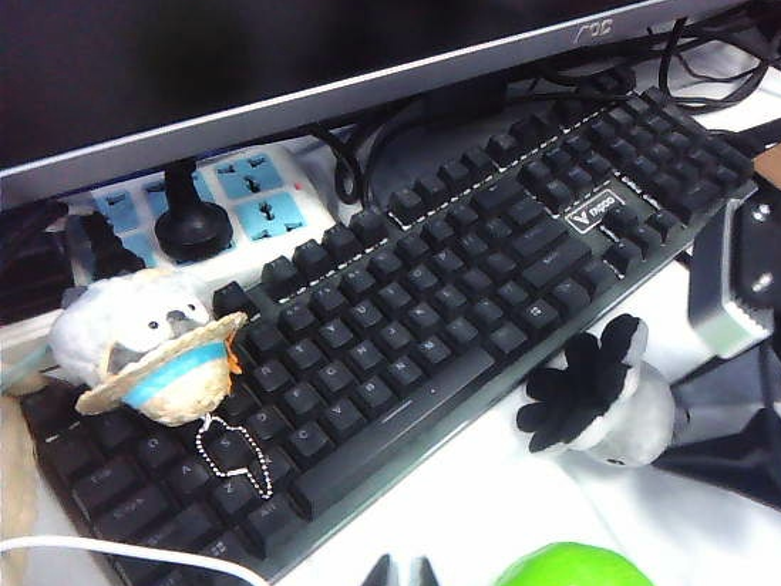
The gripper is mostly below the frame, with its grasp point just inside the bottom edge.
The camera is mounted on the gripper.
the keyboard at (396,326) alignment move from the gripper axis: 3.0 cm left, 9.2 cm down
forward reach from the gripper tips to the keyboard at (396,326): 22.4 cm
